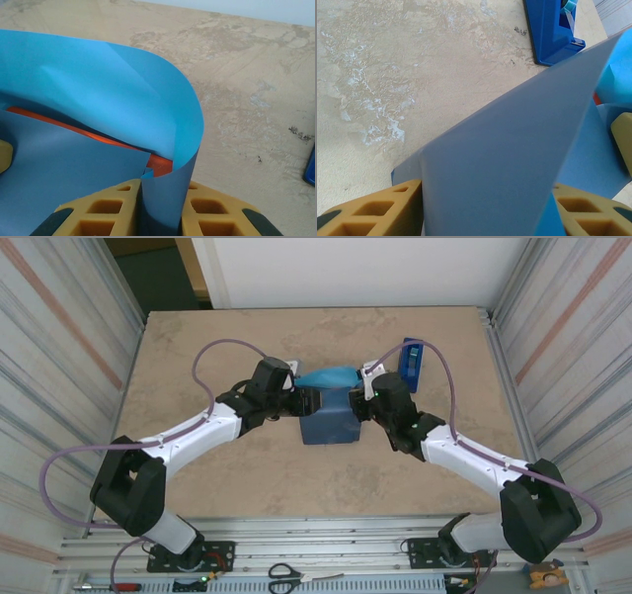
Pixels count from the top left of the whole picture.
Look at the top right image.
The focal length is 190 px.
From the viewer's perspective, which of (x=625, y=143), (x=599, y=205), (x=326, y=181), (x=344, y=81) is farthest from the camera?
(x=344, y=81)

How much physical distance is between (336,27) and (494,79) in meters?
0.208

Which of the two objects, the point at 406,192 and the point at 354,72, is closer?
the point at 406,192

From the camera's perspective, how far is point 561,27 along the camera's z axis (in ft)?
1.043

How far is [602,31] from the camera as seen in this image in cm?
50.3

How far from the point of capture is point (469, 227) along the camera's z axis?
0.195 ft

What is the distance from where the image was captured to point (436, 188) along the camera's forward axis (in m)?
0.076

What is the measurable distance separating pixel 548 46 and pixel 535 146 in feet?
1.028

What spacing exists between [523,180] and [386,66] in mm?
220

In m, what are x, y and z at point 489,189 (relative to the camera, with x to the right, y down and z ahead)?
(0.005, 0.023, 0.062)

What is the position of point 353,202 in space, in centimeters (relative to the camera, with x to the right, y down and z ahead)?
(-4.4, 3.2, 7.0)

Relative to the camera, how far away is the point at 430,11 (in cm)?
27.3

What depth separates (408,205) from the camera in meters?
0.071

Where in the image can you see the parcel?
(499, 142)

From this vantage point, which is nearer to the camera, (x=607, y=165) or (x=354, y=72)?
(x=607, y=165)

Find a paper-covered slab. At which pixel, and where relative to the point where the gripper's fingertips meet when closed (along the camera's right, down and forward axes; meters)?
(513,147), offset (0.013, -0.024, -0.029)

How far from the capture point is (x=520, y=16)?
1.189 feet

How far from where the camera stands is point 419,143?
0.731ft

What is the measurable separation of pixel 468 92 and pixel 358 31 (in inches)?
5.97
